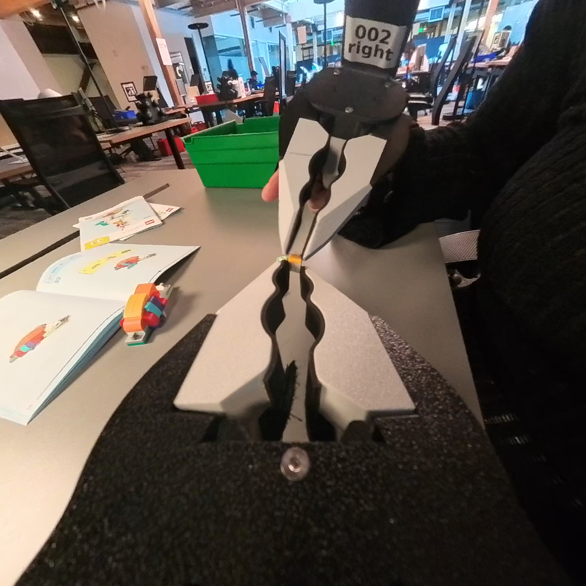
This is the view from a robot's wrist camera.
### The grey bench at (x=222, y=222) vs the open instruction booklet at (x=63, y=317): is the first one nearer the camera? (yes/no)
No

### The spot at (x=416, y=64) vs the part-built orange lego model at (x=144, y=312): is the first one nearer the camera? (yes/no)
No

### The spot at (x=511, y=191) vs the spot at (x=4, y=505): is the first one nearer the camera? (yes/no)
No

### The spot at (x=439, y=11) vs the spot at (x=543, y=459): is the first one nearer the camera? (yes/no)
No

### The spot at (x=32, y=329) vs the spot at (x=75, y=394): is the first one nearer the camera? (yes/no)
No

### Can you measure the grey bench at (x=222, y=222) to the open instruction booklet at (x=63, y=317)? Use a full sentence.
A straight line from the grey bench at (x=222, y=222) to the open instruction booklet at (x=63, y=317) would be 24.8 cm long.

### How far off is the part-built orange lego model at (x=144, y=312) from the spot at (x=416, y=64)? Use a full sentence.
The estimated distance from the part-built orange lego model at (x=144, y=312) to the spot at (x=416, y=64) is 548.2 cm.

